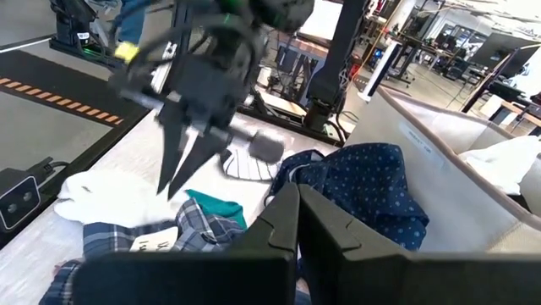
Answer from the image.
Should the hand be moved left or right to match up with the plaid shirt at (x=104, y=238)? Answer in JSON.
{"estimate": "left"}

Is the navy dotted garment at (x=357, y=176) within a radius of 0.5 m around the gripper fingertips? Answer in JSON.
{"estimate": true}

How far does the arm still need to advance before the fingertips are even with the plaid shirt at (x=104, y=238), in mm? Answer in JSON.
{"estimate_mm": 91}

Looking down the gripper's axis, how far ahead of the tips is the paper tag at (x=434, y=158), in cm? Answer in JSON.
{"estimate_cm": 21.3}

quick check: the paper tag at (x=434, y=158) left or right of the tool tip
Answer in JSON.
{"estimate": "right"}

